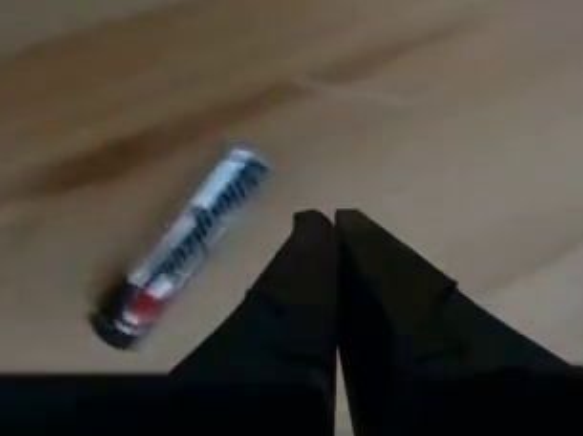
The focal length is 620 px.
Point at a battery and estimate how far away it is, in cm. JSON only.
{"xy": [134, 303], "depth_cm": 11.8}
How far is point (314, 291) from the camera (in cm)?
7.4
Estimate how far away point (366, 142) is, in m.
0.13
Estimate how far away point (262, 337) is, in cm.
6.4
